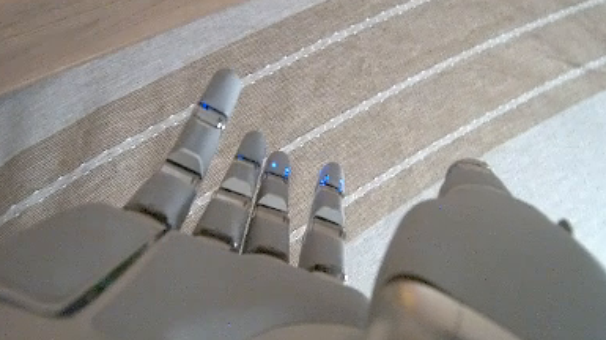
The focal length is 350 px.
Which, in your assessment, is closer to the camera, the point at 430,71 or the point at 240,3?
the point at 240,3

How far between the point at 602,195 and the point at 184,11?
2.567 ft

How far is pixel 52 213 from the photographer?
0.413 metres

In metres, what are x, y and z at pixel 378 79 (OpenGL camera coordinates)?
(0.118, 0.131, -0.545)

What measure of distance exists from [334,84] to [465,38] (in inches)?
9.96

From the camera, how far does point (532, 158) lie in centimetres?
61.9

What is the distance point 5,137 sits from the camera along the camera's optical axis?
40.5 centimetres

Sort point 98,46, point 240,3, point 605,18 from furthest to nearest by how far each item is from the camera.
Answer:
point 605,18 → point 240,3 → point 98,46

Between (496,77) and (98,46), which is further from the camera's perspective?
(496,77)

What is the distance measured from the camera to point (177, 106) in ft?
1.496

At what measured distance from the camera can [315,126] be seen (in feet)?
1.665

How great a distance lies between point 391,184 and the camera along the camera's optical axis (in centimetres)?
53.8

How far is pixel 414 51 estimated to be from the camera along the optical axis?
566 millimetres

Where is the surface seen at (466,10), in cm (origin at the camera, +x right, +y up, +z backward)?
(27.8, 25.1, -59.3)

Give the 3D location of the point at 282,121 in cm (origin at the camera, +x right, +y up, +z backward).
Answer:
(-2.9, 6.3, -49.3)

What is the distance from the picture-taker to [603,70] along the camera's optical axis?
673 millimetres

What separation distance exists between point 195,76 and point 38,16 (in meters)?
0.179

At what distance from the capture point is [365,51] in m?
0.542

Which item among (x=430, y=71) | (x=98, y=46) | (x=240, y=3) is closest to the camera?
(x=98, y=46)

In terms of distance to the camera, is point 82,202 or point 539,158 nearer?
point 82,202

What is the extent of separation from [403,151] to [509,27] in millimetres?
297

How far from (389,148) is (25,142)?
0.481 meters

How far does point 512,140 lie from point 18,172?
2.389 feet
